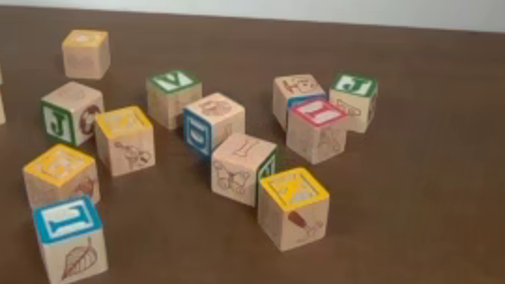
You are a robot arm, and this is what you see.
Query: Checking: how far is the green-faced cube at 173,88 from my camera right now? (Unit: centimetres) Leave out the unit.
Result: 43.4
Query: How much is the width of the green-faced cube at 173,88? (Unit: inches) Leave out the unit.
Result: 1.4
